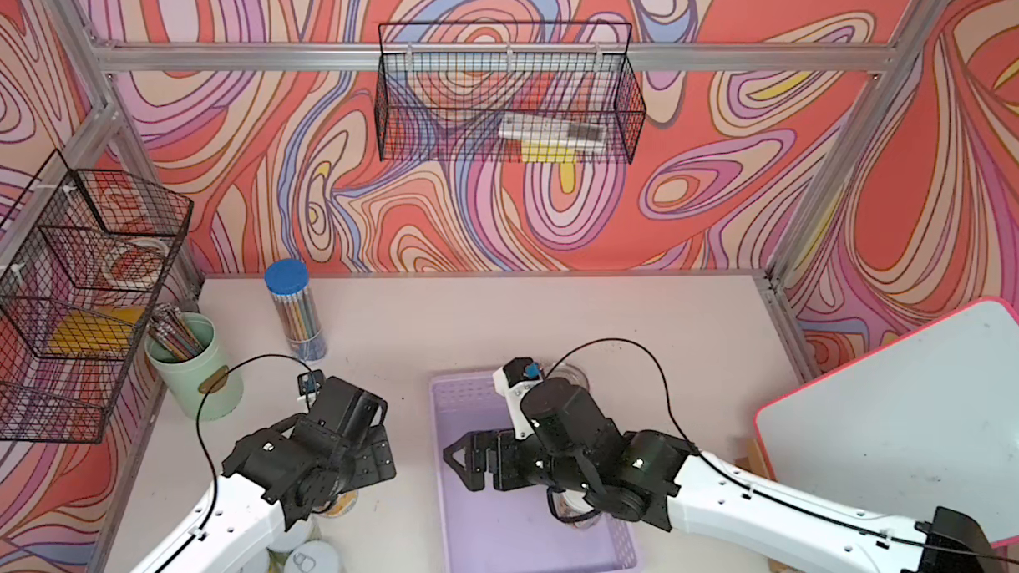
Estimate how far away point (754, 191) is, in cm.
112.6
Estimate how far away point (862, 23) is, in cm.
89.4
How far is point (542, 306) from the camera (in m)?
1.25
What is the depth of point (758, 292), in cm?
121.4
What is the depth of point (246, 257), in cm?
123.7
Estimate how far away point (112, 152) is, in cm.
99.3
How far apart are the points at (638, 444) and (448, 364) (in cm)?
55.0
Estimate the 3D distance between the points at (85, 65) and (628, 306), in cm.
99.9
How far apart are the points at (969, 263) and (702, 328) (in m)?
0.42
